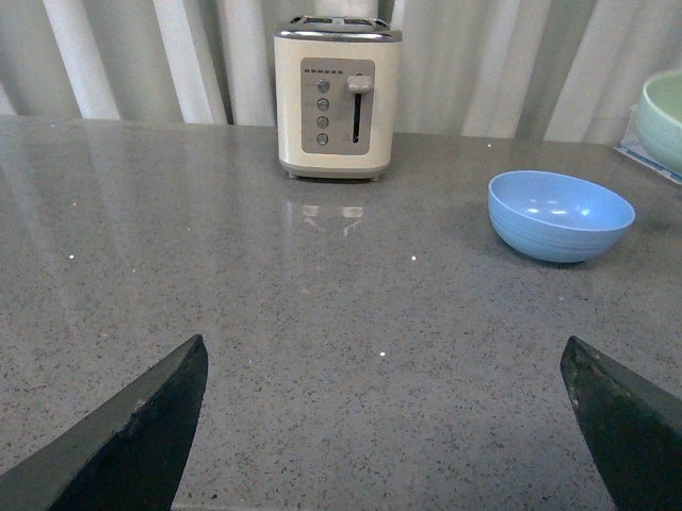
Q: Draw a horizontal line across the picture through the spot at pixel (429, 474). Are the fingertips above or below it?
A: above
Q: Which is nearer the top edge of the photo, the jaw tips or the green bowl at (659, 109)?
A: the green bowl at (659, 109)
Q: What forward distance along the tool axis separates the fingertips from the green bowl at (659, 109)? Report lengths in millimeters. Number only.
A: 294
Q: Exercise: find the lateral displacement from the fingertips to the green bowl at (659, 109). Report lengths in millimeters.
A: 260 right
